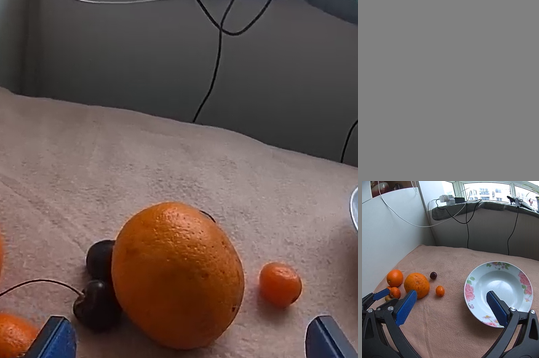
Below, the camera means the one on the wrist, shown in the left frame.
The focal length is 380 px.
The real-world width of the tiny mandarin at pixel column 280, row 284 is close to 2.8 centimeters.
Side to side, the width of the large orange at pixel column 176, row 274 is about 6.9 centimeters.
In the real scene, the tiny mandarin at pixel column 280, row 284 and the large orange at pixel column 176, row 274 are separated by 8.7 centimeters, point to point.
The image puts the large orange at pixel column 176, row 274 at a depth of 15.8 centimeters.
